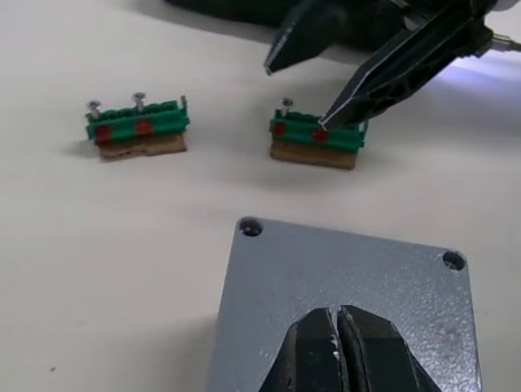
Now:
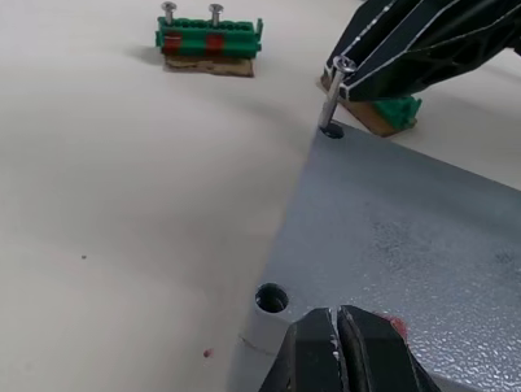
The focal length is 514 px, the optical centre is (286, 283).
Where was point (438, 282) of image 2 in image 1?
hidden
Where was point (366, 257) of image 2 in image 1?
hidden
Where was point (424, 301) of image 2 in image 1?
hidden
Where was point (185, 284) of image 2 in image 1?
[150, 377]
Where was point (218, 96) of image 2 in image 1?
[155, 178]
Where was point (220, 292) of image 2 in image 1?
[183, 378]
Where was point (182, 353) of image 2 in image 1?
out of view
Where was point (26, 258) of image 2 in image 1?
out of view
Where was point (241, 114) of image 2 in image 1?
[180, 192]
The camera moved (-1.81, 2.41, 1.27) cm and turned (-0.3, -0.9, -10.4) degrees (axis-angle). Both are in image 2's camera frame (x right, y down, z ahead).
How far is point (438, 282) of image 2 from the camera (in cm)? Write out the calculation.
In image 1: hidden, so can't triangulate
Depth by eye ≈ 13.3 cm
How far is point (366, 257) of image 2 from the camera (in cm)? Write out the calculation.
In image 1: hidden, so can't triangulate
Depth by eye ≈ 13.2 cm
